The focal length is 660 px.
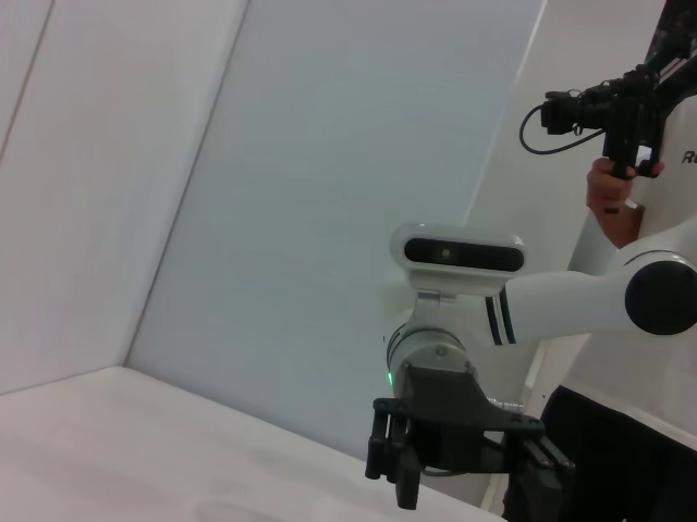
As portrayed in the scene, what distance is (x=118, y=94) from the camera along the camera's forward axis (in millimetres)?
698

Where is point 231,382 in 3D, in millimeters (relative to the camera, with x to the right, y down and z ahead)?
(-157, 169, 949)

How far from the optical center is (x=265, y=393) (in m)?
0.94

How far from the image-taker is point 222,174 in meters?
0.95

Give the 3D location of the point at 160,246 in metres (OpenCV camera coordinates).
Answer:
(-0.256, -0.025, 0.943)

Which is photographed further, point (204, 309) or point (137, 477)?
point (204, 309)

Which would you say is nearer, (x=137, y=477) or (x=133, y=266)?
(x=137, y=477)

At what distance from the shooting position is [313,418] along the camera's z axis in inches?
36.73

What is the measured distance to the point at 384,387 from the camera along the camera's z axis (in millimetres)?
924

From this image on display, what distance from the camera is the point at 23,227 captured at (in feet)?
2.08

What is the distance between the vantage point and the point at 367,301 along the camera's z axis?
93.0cm

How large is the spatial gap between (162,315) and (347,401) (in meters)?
0.29

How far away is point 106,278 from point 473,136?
1.706ft

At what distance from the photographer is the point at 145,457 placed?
68.1 centimetres

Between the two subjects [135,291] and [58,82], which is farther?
[135,291]

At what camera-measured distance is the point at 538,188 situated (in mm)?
1936

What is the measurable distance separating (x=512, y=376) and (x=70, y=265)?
59.99 inches

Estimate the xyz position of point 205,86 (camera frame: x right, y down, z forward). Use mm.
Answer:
(-182, -238, 891)

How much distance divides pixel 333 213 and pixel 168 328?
0.29 metres

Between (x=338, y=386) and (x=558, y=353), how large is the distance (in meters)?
1.16

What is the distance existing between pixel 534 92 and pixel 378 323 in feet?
4.12
